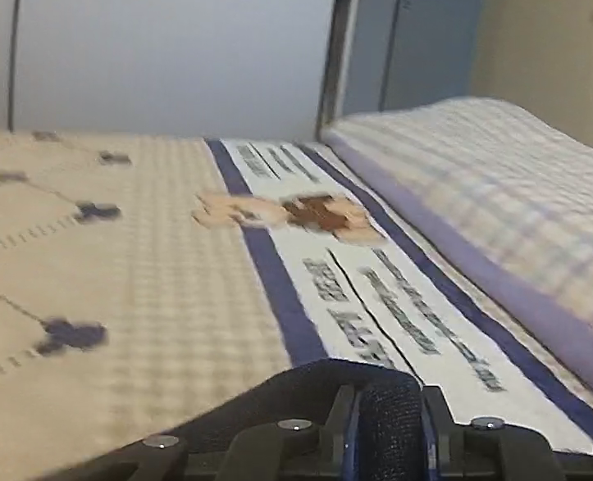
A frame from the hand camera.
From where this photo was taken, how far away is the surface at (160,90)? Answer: 153.4 centimetres
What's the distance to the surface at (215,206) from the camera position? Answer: 77.6 centimetres
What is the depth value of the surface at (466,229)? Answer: 69.3 centimetres
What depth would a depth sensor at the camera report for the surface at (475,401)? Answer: 41.4 centimetres
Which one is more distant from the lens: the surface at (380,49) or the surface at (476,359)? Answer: the surface at (380,49)
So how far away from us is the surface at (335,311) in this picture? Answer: 54.1 centimetres
